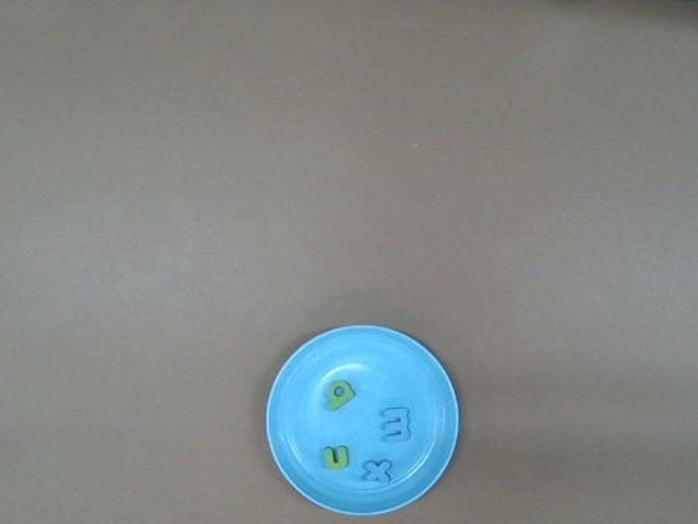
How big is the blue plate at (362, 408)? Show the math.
Actual size ≈ 19.9 cm
Opposite edges: (267, 420), (458, 420)
Size in pixels = 458 - 267 = 191 px
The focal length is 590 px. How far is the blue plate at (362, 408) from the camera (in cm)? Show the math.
Depth = focal length * actual size / size in pixels = 590 * 19.9 / 191 = 61.5 cm
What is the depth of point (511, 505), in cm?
64.0
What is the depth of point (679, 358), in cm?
63.6
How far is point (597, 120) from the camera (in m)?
0.624
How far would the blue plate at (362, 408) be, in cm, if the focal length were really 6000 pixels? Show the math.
Depth = focal length * actual size / size in pixels = 6000 * 19.9 / 191 = 625.1 cm
